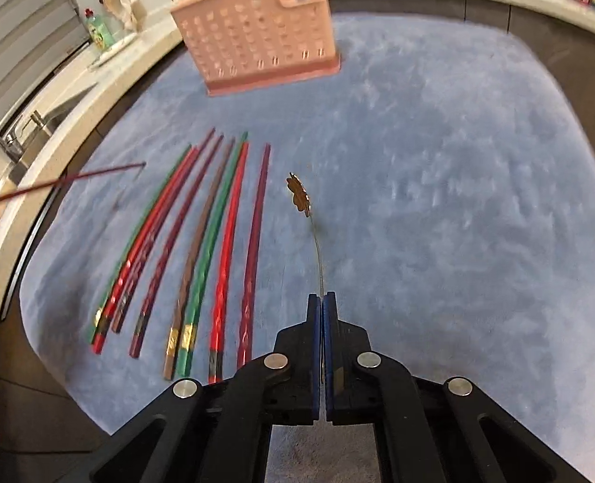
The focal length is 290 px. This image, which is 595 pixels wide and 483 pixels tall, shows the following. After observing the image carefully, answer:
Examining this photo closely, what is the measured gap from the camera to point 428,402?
0.064 metres

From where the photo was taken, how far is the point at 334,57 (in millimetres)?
305

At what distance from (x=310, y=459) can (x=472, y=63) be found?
17.80 inches

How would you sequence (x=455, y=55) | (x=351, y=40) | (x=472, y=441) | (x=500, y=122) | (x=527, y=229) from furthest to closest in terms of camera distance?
1. (x=351, y=40)
2. (x=455, y=55)
3. (x=500, y=122)
4. (x=527, y=229)
5. (x=472, y=441)

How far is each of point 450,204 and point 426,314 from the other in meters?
0.088

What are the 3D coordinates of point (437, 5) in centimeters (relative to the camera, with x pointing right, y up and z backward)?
(32.5, 57.7, -46.8)

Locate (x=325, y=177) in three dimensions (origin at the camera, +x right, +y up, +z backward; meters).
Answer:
(0.023, 0.053, -0.239)

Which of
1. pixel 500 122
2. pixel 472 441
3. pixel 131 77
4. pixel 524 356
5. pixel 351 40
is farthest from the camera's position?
pixel 131 77

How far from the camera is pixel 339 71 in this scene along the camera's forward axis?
1.045 feet

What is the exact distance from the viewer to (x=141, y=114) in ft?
1.326

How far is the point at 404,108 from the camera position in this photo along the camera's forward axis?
258 mm

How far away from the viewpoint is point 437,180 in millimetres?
210

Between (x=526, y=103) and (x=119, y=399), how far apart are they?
19.90 inches

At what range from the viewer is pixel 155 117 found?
0.378m

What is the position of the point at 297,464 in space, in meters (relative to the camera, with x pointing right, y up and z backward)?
(-0.004, -0.138, -0.142)

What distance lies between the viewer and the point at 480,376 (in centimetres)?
13.9

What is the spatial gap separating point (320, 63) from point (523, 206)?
279 millimetres

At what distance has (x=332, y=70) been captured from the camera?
317 mm

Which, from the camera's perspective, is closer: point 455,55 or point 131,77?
point 455,55

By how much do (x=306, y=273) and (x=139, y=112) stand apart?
42.9 centimetres

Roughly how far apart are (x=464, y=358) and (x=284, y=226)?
0.527 feet

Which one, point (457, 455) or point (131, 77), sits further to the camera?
point (131, 77)

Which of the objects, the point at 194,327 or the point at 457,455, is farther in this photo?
the point at 194,327
